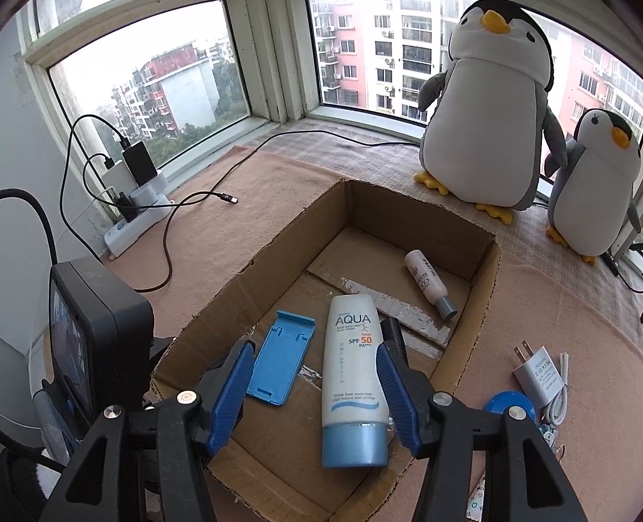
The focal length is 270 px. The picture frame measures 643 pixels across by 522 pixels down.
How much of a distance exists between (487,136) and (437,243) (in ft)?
0.52

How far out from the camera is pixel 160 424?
5.6 centimetres

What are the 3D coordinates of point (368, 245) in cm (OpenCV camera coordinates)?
(4.9, -1.6, 27.9)

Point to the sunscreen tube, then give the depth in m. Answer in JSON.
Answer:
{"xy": [353, 378], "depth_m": 0.167}

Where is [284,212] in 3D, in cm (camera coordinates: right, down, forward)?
(-4.7, -6.3, 33.6)

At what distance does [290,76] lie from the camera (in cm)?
46.1

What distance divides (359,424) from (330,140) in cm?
45.7

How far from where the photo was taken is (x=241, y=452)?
6.11 inches

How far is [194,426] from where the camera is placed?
62 millimetres

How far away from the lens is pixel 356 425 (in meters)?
0.14

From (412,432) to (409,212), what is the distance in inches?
8.39

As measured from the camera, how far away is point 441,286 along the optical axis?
0.21 metres

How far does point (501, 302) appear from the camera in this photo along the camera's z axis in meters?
0.23

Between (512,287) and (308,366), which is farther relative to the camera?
(512,287)

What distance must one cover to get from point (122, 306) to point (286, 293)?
184 mm

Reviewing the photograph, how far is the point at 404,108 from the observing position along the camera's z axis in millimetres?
435

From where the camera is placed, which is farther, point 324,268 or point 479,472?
point 324,268
